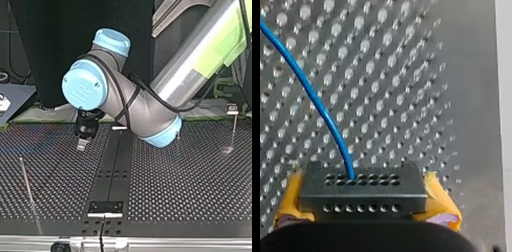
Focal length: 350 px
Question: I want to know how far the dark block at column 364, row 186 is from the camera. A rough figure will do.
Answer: 12cm

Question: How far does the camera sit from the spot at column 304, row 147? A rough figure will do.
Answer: 35cm

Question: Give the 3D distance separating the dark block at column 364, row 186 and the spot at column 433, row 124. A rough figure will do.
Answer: 25cm

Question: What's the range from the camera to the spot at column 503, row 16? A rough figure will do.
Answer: 31cm

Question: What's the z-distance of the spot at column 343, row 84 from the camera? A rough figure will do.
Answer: 32cm

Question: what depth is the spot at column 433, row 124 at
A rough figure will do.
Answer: 36cm

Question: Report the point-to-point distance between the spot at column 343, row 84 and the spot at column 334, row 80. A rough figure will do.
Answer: 1cm

